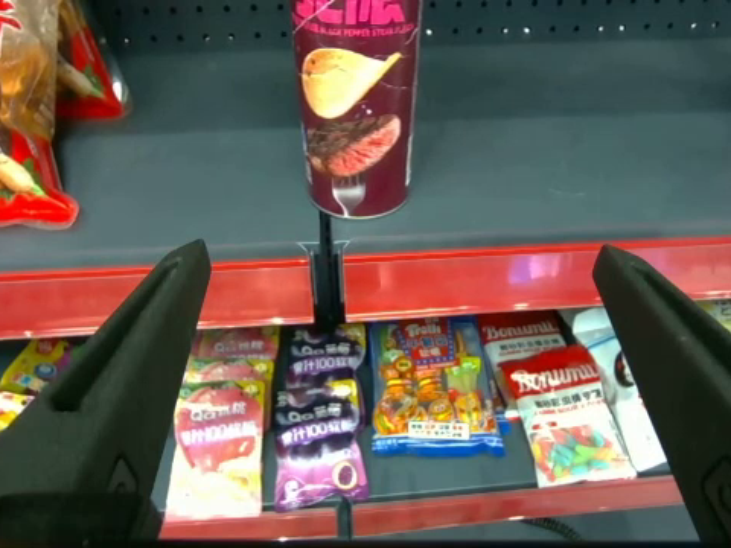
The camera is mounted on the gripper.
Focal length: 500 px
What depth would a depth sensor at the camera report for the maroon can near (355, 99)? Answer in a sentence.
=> As far as I can tell, the maroon can near (355, 99) is 24.4 centimeters from the camera.
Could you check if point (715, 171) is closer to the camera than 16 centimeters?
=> nope
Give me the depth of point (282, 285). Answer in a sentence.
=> As far as I can tell, point (282, 285) is 27.3 centimeters from the camera.
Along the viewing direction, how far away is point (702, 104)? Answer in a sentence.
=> The picture puts point (702, 104) at a depth of 40.7 centimeters.
